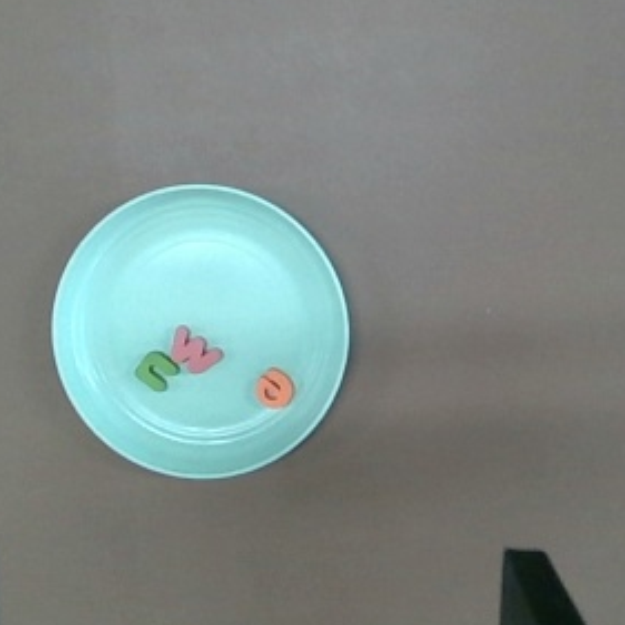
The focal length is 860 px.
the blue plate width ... 19.8 centimetres
